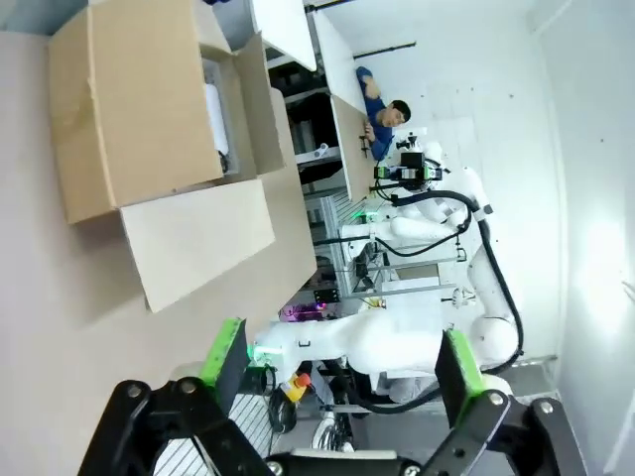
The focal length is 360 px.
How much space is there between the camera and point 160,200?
0.404m

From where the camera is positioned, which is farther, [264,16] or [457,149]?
[457,149]

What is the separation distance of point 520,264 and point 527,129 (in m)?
1.259

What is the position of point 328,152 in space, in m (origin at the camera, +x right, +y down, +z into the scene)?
(0.057, -0.479, 1.864)

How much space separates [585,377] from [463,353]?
354.1 cm

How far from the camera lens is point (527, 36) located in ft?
8.187

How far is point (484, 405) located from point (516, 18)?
3.616m

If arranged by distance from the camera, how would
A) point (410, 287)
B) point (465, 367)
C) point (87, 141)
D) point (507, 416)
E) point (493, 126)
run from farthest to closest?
point (493, 126) > point (410, 287) > point (87, 141) > point (465, 367) > point (507, 416)

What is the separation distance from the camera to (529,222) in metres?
2.939

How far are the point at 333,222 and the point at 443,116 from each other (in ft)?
5.726

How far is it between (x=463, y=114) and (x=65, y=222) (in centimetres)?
317.3

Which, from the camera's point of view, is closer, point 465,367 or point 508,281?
point 465,367

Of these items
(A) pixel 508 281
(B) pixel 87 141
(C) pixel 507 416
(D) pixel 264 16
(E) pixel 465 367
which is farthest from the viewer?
(D) pixel 264 16

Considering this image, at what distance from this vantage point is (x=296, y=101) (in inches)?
109.74

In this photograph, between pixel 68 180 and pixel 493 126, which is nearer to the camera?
pixel 68 180

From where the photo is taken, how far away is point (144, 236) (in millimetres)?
372

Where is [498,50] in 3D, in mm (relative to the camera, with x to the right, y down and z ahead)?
(1609, -1721, 2614)

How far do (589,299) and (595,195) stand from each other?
0.900 m

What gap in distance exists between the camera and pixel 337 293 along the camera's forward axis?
208.2 centimetres

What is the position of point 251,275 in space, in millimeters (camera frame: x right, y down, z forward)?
(-149, 72, 797)

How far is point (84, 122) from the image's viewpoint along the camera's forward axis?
0.324 metres

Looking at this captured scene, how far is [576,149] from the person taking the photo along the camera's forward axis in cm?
242.3

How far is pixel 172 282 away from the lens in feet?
1.331
